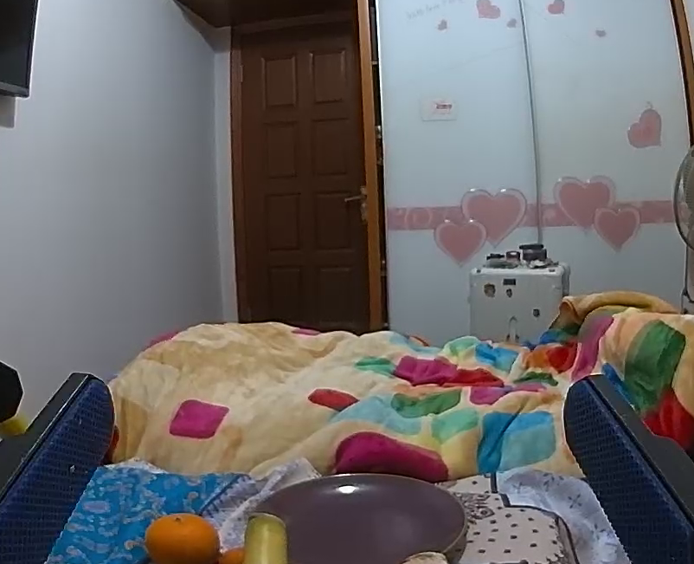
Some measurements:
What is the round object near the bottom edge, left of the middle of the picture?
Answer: An orange fruit
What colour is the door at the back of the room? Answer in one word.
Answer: Brown
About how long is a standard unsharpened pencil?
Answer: A standard unsharpened pencil is about 19 centimetres long.
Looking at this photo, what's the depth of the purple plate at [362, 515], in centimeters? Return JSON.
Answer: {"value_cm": 48.7}
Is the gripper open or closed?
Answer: The gripper is open, with its two jaws wide apart.
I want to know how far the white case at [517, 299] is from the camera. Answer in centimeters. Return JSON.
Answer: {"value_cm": 189.0}
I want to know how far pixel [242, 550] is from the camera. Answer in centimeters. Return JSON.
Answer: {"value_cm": 39.2}
